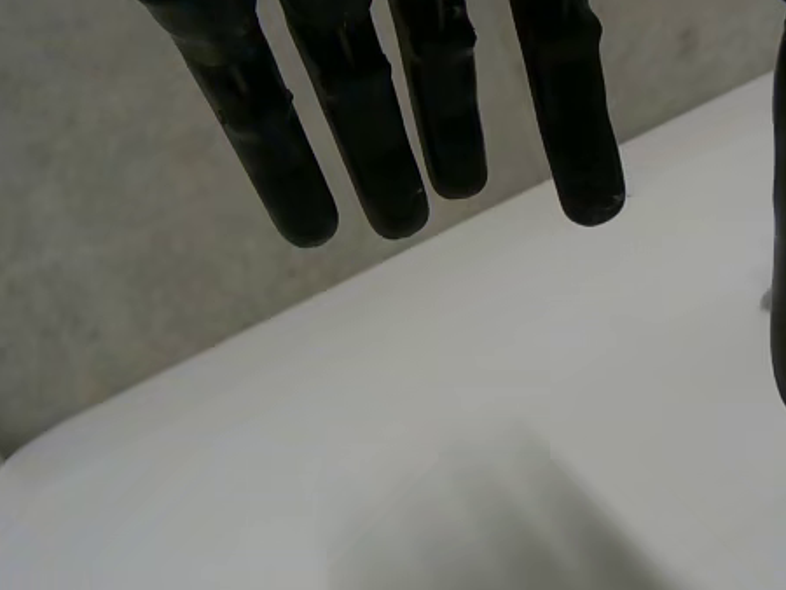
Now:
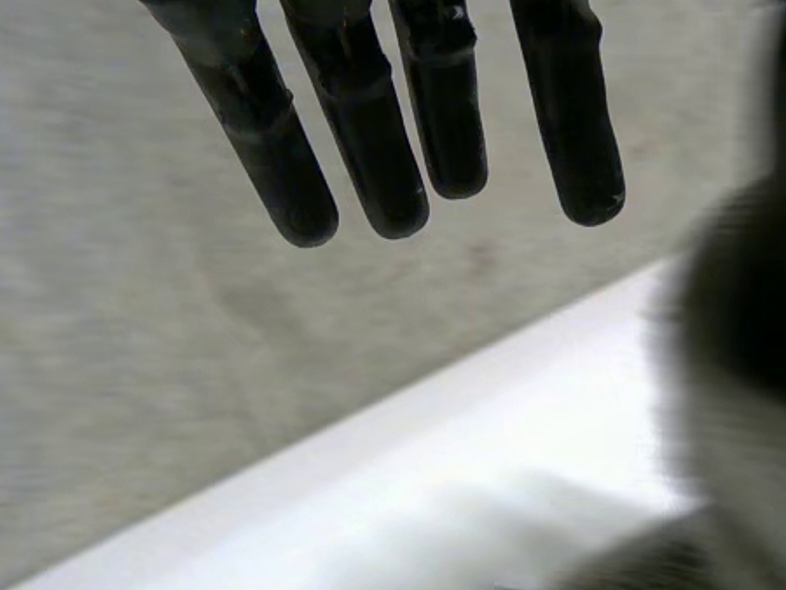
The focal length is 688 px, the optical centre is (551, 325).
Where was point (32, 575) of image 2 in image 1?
[412, 245]
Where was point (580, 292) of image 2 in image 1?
[757, 72]
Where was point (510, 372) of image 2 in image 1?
[719, 128]
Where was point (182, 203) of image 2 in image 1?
out of view
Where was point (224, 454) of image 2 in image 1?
[514, 179]
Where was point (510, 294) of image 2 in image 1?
[706, 71]
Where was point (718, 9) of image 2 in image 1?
out of view
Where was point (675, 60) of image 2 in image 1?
out of view
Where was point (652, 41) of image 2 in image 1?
out of view
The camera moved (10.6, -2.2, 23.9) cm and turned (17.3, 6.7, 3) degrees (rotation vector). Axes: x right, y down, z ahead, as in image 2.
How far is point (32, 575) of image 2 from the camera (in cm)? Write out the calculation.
Match in image 1: (412, 245)
Lens distortion: small
Without the rotation = (412, 245) rotated by (-17.3, -6.7, -3) degrees = (324, 466)
Shift in x = 324 − 32 = 292 px
Pixels from centre = 324 − 551 = -227 px
Depth = (focal length × move right − pixels from centre × move ahead) / shift = (688 × 10.6 − (-227) × 23.9) / 292 = (7292.8 − (-5425.3)) / 292 = 12718.1 / 292 = 43.6 cm
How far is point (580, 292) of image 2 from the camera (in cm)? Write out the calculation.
Match in image 1: (757, 72)
Lens distortion: small
Without the rotation = (757, 72) rotated by (-17.3, -6.7, -3) degrees = (655, 286)
Shift in x = 655 − 580 = 75 px
Pixels from centre = 655 − 551 = 104 px
Depth = (focal length × move right − pixels from centre × move ahead) / shift = (688 × 10.6 − 104 × 23.9) / 75 = (7292.8 − 2485.6) / 75 = 4807.2 / 75 = 64.1 cm
